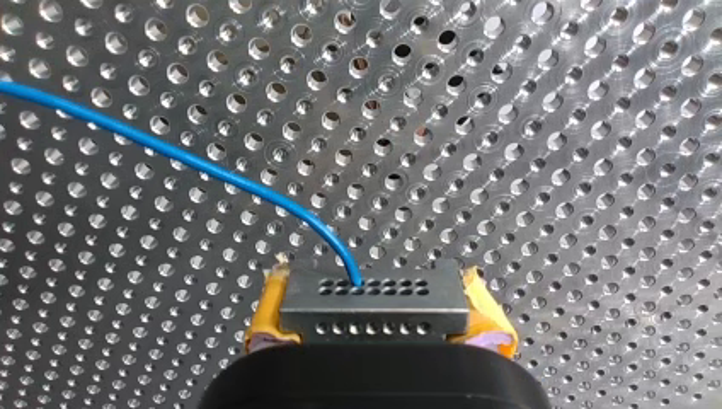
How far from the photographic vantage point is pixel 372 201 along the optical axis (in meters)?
0.267

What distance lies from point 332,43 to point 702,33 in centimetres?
15.7

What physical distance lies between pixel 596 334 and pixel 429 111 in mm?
179

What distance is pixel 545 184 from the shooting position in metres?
0.258

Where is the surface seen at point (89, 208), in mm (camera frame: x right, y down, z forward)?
(-146, -5, 275)

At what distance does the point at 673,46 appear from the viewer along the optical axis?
0.221 metres

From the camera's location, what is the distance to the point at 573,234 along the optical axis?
0.898 ft

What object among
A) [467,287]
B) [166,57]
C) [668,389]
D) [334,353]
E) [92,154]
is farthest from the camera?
[668,389]

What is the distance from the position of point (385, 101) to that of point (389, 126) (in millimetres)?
13

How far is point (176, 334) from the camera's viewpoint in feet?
1.063

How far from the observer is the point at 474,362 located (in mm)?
80

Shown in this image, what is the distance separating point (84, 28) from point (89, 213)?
99 mm

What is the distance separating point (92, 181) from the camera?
266mm

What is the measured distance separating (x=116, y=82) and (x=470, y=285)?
197 millimetres

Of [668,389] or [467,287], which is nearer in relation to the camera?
[467,287]

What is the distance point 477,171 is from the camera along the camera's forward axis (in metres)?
0.256

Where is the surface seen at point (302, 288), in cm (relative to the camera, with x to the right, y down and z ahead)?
(-1.4, 1.6, 12.0)

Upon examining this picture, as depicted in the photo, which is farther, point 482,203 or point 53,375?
point 53,375

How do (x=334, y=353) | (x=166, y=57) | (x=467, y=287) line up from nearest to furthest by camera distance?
(x=334, y=353), (x=467, y=287), (x=166, y=57)

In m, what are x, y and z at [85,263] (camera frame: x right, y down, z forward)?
(-0.159, 0.025, 0.296)

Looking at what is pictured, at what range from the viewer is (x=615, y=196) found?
261mm

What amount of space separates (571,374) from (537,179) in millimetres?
148

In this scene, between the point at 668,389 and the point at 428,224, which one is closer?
the point at 428,224
